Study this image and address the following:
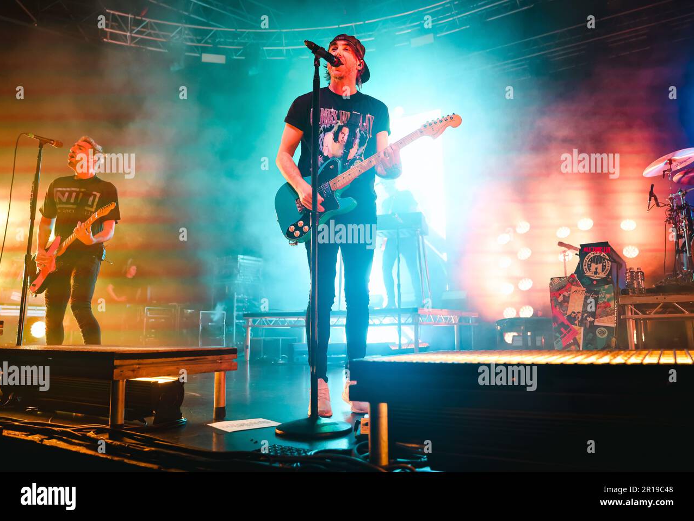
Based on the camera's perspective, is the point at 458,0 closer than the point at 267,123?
Yes

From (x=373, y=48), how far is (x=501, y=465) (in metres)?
8.95

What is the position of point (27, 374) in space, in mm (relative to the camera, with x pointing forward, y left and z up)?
(2324, 1597, -568)

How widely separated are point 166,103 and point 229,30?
69.4 inches

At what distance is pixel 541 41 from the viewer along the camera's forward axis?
321 inches

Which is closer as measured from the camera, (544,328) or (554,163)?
(544,328)

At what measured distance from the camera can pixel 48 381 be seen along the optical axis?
236cm

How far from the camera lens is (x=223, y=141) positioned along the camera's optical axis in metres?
8.95

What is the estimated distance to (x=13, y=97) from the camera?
7570mm

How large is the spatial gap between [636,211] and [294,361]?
6174 millimetres

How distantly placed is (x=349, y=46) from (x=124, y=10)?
7201mm

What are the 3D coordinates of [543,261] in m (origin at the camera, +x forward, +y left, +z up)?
(8.45, -3.57, -0.01)

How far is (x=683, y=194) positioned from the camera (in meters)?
5.66

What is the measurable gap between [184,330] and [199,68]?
486 centimetres

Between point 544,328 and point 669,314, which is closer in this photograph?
point 669,314

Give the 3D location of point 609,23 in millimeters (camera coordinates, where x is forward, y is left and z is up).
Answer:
(7633, -4315, 3882)

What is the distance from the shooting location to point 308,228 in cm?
236

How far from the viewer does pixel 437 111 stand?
9297 mm

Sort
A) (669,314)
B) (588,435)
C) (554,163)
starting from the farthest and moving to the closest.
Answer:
(554,163) → (669,314) → (588,435)

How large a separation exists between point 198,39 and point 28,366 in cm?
760

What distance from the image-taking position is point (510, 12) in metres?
7.69

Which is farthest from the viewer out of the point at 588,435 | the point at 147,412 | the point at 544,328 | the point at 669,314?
the point at 544,328

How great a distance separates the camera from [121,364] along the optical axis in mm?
1879
